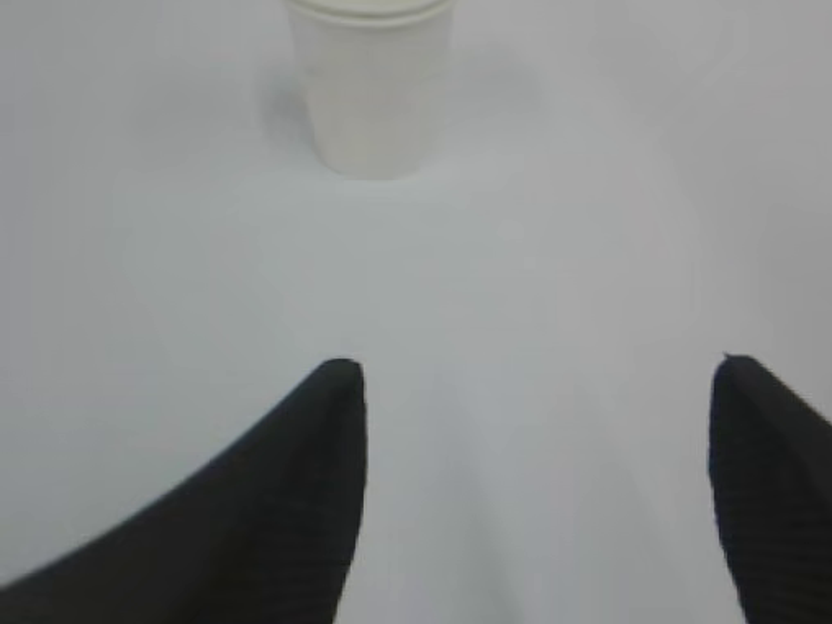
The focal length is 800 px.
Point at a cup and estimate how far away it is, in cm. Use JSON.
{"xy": [366, 51], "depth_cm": 29.2}
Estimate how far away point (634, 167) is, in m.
0.353
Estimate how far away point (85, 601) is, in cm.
6.3
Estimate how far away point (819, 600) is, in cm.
8.1
